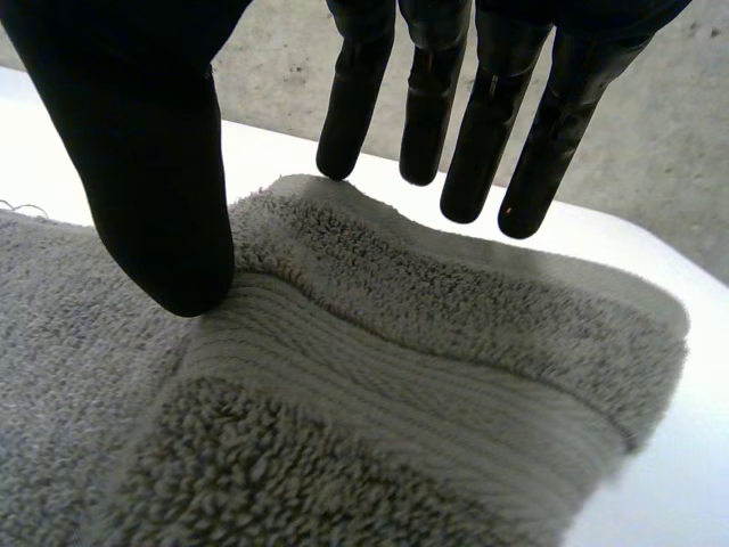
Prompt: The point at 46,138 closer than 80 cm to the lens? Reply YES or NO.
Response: YES.

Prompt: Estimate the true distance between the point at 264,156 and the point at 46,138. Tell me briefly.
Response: Estimated: 18.7 cm.

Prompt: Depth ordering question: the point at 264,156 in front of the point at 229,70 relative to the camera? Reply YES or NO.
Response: YES.

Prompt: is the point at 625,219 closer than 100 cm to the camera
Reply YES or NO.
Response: YES.

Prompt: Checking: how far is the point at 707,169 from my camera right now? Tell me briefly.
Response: Roughly 52.7 cm.

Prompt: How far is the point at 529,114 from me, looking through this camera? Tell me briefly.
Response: Roughly 52.2 cm.

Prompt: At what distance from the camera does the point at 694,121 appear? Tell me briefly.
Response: 50.8 cm from the camera.

